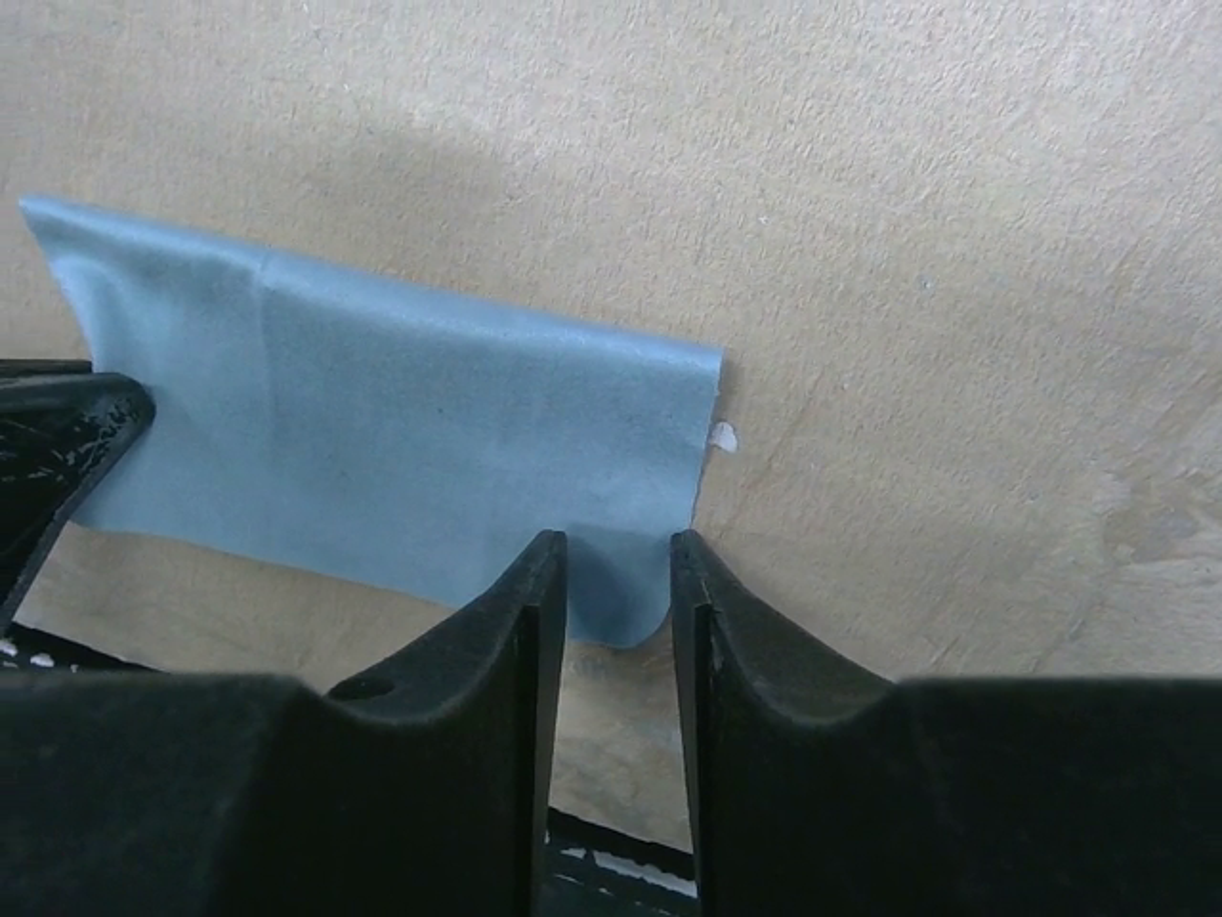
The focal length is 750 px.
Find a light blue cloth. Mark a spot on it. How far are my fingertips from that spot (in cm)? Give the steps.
Where the fingertips would meet: pixel (618, 548), depth ≈ 15.0 cm
Light blue cloth: pixel (363, 428), depth ≈ 15.5 cm
Forward = object depth - fingertip depth = 15.5 - 15.0 = 0.5 cm
Right of the fingertips ≈ -5.3 cm
Down from the fingertips ≈ -2.4 cm
Straight-line distance = sqrt(forward^2 + right^2 + down^2) = sqrt(0.5^2 + (-5.3)^2 + (-2.4)^2) = 5.8 cm
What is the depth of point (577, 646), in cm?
16.3
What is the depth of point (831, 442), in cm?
14.3
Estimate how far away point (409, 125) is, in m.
0.14
